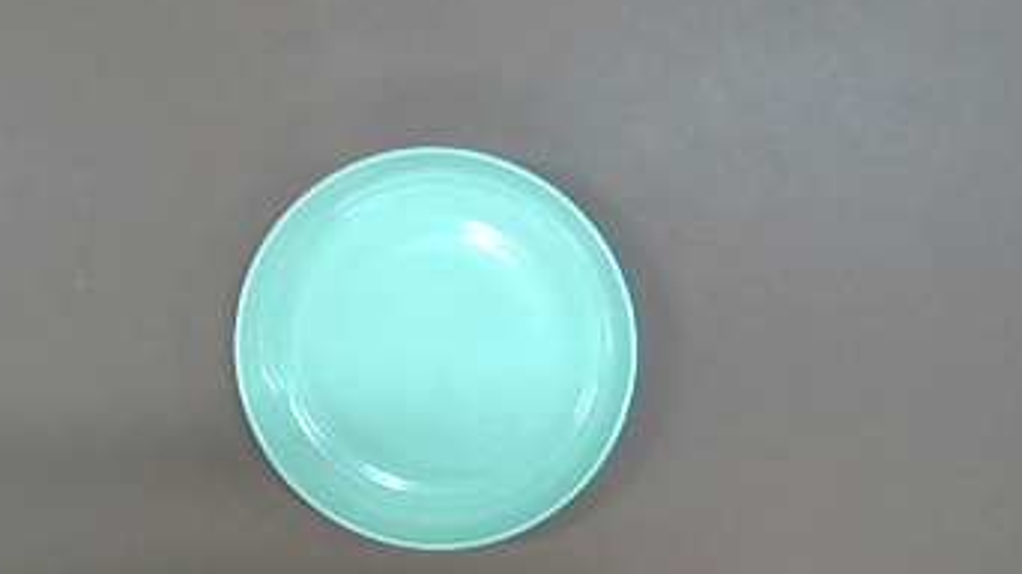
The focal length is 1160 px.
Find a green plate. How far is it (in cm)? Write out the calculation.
Pixel: (431, 351)
Opposite edges: (234, 348), (638, 348)
Apparent span = 638 - 234 = 404 px
Physical span: about 19.9 cm
Distance from the camera = focal length * physical span / apparent span = 1160 * 19.9 / 404 = 57.1 cm
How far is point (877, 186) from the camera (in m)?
0.57
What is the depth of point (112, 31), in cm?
57.5
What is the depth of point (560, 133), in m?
0.57
